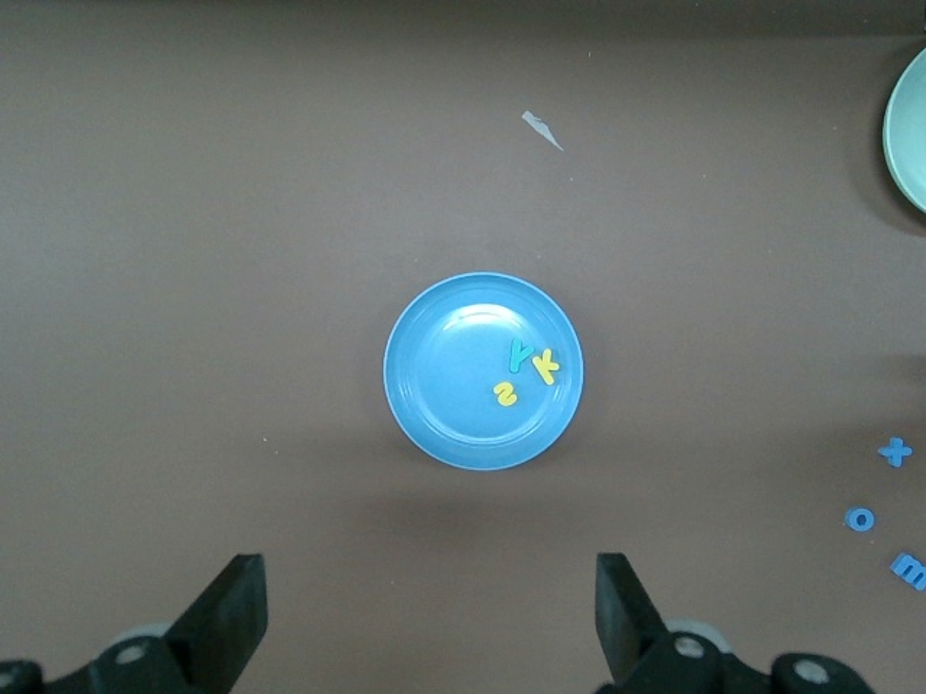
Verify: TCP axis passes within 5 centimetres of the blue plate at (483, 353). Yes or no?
Yes.
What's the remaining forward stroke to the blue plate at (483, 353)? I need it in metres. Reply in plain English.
Ignoring sideways offset, the blue plate at (483, 353) is ahead of the fingertips along the tool axis by 0.412 metres.
